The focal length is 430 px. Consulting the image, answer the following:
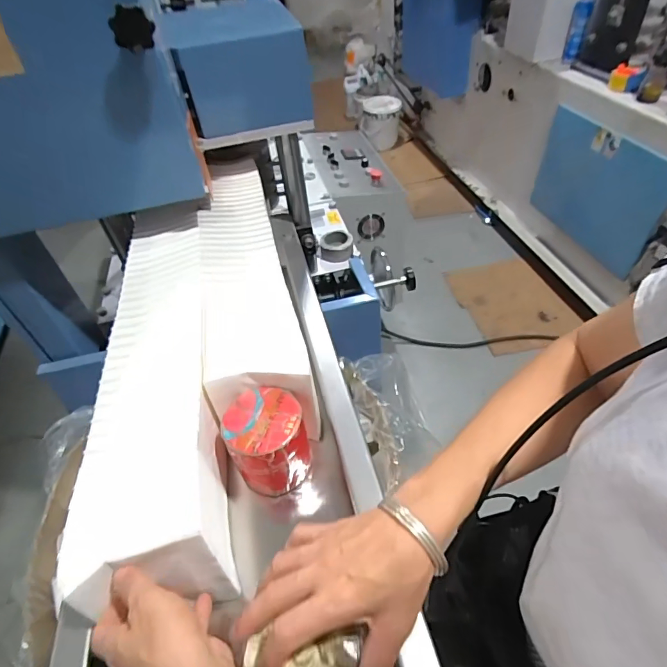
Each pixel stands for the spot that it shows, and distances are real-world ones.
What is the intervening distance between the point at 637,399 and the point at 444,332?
4.959 ft

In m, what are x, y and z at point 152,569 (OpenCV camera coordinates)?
(-0.151, 0.196, 0.361)

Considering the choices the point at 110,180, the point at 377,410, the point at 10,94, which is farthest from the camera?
the point at 377,410

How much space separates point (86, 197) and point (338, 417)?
46.1 cm

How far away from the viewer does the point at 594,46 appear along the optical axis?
4.905 feet

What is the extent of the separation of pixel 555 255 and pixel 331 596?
1.988 meters

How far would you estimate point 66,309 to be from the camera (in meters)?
0.856

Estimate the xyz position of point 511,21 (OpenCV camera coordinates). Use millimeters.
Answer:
(775, -1359, 1890)

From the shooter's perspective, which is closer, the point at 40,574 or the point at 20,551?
the point at 40,574

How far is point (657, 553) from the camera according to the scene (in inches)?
7.49

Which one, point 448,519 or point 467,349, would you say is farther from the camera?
point 467,349

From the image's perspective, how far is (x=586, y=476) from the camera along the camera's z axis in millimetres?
246

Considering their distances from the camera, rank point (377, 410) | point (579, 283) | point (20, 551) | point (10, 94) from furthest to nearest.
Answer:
point (579, 283) → point (20, 551) → point (377, 410) → point (10, 94)

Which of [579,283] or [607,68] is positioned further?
[579,283]

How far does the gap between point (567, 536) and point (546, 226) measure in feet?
6.599

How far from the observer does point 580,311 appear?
168.6cm

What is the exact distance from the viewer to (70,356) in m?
0.826

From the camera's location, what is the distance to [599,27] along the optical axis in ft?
4.928

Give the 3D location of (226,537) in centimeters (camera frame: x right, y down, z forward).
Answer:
(-11.6, 22.0, 46.8)

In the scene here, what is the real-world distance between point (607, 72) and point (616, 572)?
184.3 cm

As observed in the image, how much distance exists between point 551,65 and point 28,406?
2.375 metres

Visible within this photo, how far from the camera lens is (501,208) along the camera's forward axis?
2.196 m

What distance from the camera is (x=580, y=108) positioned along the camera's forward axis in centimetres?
147.9
